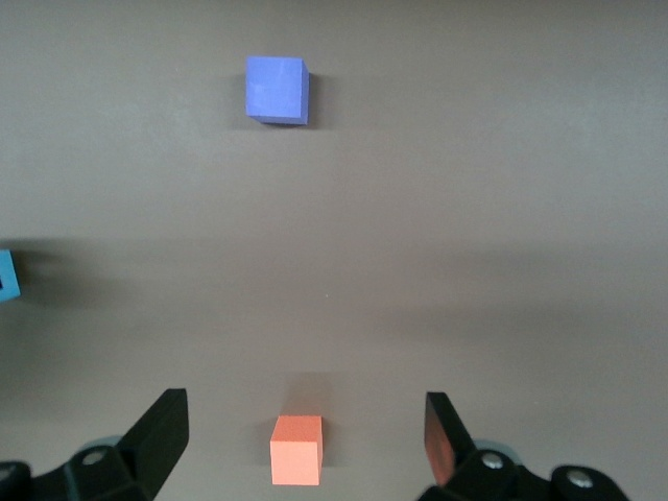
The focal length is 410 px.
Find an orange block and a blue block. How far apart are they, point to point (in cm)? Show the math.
Orange block: pixel (295, 444), depth ≈ 51.1 cm
Blue block: pixel (10, 291), depth ≈ 52.5 cm
Gap in the image plane ≈ 42.2 cm
Depth gap = 52.5 − 51.1 = 1.4 cm
Total distance = √(gap in the image plane² + depth gap²) = √(42.2² + 1.4²) = 42.2 cm
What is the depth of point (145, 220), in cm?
52.1
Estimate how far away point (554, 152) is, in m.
0.48
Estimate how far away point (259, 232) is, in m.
0.52
